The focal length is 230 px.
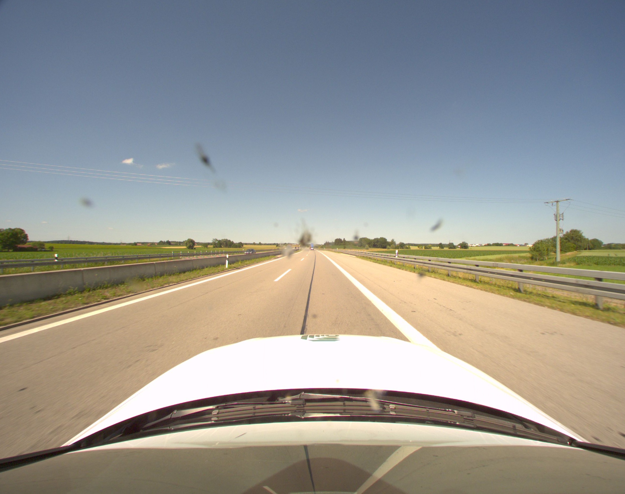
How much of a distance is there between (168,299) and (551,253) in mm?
93104

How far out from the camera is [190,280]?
12.0 meters

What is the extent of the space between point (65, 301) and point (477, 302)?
1148cm

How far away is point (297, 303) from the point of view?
642 centimetres

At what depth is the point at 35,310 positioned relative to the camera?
231 inches

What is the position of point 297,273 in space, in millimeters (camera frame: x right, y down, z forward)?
(-1129, 1639, 13764)

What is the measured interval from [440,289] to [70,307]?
1114 centimetres

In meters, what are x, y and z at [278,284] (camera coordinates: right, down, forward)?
(-1.67, 1.64, 10.12)

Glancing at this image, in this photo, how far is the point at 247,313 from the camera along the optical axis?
558 cm

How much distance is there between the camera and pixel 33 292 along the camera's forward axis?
6633 millimetres

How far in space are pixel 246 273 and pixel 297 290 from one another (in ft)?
24.0

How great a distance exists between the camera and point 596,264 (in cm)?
4635

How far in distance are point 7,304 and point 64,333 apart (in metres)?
3.42

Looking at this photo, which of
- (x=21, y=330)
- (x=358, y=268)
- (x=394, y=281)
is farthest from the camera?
(x=358, y=268)

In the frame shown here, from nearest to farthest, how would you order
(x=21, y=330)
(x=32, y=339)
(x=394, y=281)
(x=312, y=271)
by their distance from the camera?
(x=32, y=339) < (x=21, y=330) < (x=394, y=281) < (x=312, y=271)

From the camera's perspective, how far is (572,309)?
5167mm

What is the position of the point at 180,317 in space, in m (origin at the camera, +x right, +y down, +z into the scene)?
(-3.18, 1.64, 5.45)

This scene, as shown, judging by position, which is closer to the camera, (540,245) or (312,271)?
(312,271)

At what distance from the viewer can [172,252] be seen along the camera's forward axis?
3611 cm

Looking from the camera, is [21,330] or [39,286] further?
[39,286]

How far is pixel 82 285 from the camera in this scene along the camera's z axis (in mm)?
7939

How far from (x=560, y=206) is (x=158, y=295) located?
217 feet

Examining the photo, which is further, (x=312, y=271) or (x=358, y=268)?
(x=358, y=268)
